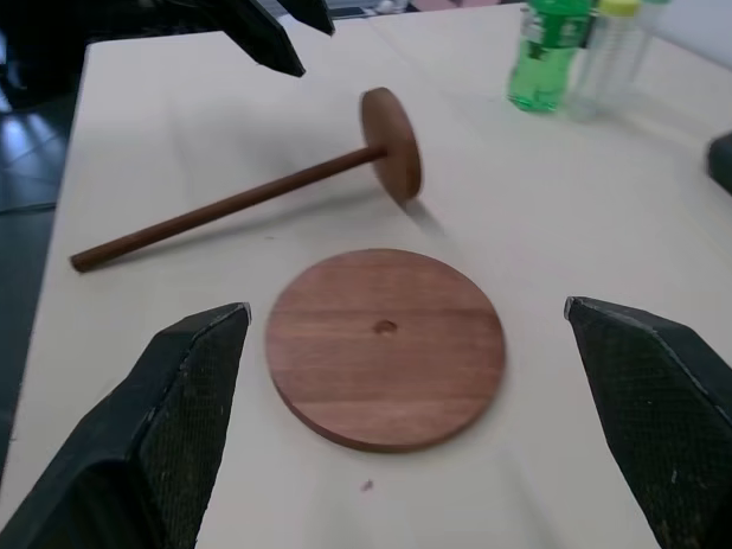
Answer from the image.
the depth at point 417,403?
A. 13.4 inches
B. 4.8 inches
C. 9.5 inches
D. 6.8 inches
C
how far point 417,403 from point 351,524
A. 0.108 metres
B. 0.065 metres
B
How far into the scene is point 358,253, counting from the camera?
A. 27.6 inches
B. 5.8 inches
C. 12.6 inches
C
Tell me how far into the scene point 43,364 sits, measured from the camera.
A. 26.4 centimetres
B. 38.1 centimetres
A
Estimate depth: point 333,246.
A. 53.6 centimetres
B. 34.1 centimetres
B
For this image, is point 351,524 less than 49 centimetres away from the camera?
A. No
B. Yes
B
